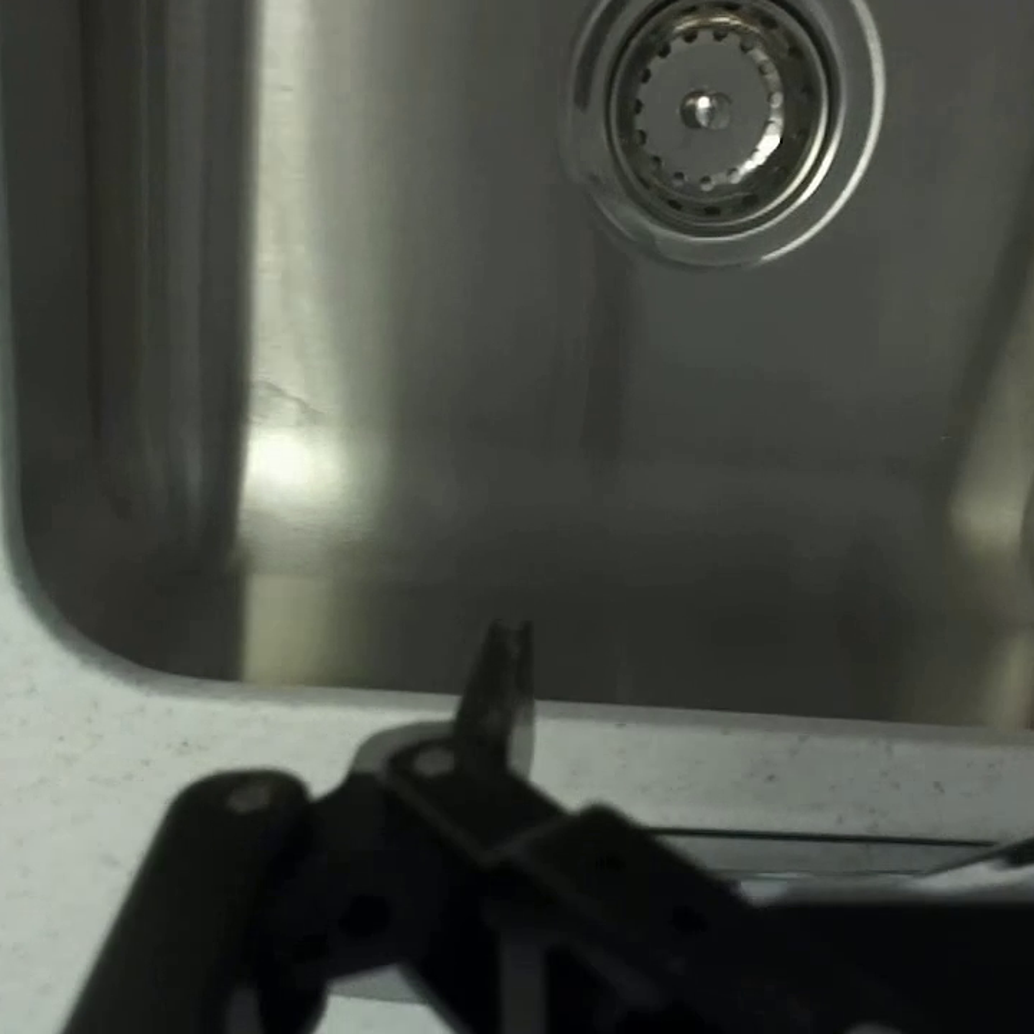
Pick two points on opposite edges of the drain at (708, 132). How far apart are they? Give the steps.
Physical span ≈ 11.5 cm
Edges: (567, 132), (875, 132)
Apparent span = 875 − 567 = 308 px
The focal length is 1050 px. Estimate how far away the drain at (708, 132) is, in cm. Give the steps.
Distance = focal length × physical span / apparent span = 1050 × 11.5 / 308 = 39.2 cm
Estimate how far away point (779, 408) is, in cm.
43.0
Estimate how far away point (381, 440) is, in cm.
41.4
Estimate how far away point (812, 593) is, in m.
0.45
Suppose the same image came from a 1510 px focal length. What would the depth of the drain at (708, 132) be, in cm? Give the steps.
Distance = focal length × physical span / apparent span = 1510 × 11.5 / 308 = 56.4 cm
